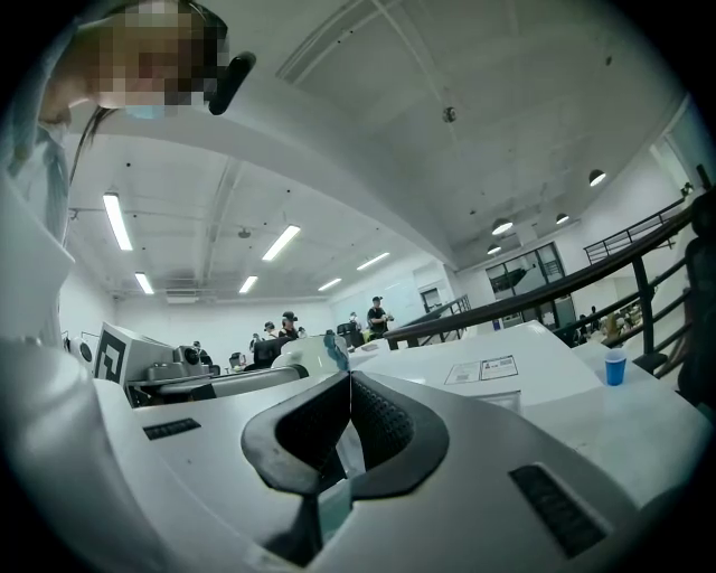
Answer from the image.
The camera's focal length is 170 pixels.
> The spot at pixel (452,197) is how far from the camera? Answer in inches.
129.2 inches
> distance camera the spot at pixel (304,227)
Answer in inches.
146.9 inches
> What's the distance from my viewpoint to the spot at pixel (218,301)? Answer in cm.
433.9 centimetres
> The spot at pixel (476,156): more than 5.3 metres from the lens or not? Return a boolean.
false
